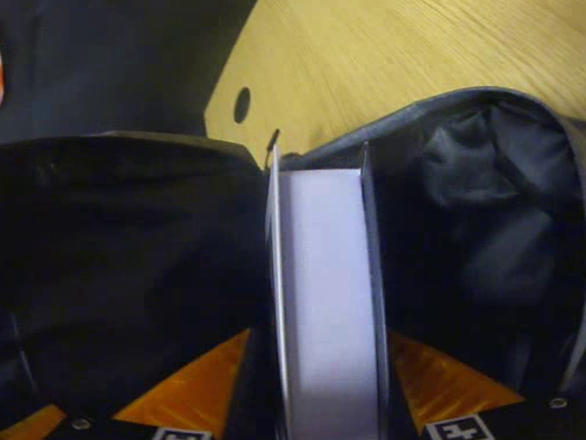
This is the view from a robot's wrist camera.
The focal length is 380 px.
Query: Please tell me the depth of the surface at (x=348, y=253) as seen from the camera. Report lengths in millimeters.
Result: It's 118 mm away.
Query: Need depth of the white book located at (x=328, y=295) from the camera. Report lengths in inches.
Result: 4.5 in.
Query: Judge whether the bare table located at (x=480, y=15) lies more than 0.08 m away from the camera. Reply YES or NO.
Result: YES
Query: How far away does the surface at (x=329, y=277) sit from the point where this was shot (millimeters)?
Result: That's 115 mm.
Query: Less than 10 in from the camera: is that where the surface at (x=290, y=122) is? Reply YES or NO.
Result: NO
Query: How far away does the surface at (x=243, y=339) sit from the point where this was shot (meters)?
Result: About 0.136 m.
